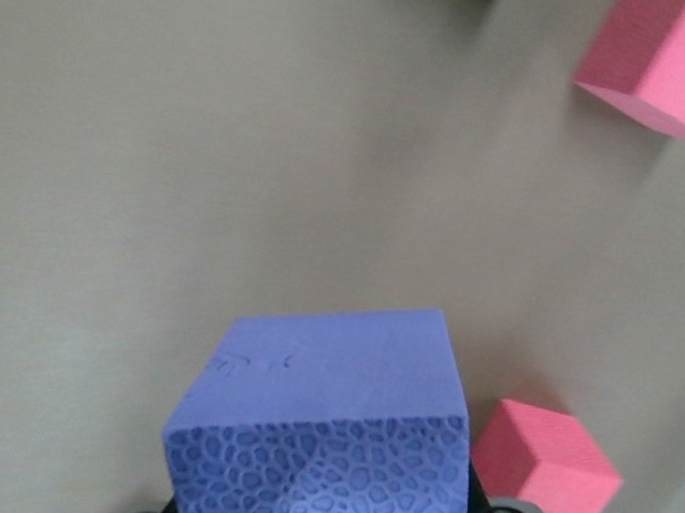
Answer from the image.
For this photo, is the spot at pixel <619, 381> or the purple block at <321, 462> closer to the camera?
purple block at <321, 462>

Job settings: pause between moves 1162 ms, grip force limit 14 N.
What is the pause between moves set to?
The pause between moves is set to 1162 ms.

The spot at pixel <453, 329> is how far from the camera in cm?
33.4

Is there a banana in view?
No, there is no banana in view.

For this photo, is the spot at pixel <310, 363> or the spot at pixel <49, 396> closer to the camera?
spot at pixel <310, 363>

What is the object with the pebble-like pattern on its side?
A blue-purple block

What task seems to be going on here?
The gripper seems to be picking up or moving blocks on a plain surface.

